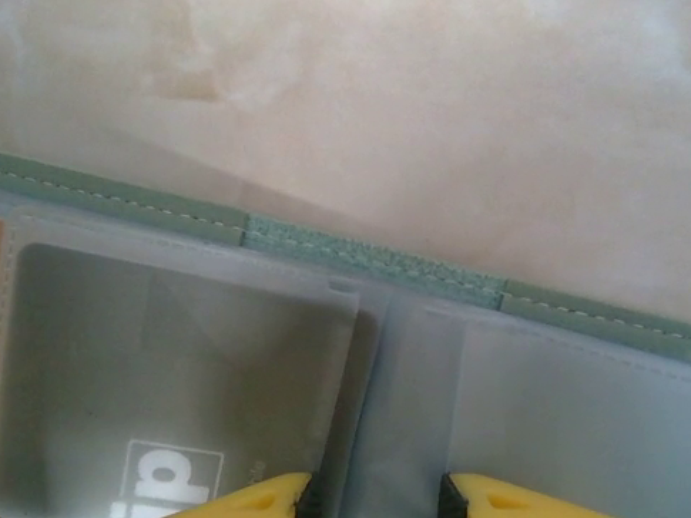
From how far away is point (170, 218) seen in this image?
97 millimetres

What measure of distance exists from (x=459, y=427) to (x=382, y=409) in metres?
0.012

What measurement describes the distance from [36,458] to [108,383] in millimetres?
20

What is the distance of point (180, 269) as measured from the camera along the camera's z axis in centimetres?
8.9

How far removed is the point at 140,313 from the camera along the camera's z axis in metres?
0.091

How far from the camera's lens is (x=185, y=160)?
0.319 feet

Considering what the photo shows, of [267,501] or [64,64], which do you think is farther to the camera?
[64,64]

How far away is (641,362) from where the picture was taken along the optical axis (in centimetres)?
8.3

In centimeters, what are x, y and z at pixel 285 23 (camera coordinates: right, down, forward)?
(-1.0, -3.8, 9.3)

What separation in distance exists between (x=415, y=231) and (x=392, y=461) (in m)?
0.037

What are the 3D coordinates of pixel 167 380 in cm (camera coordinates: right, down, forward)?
(-2.8, 2.0, 9.0)

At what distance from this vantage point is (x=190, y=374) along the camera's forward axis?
9.0cm

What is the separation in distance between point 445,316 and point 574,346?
0.067 ft

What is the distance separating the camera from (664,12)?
0.083 metres

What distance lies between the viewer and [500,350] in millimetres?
85

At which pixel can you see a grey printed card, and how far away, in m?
(168,369), 0.090 m
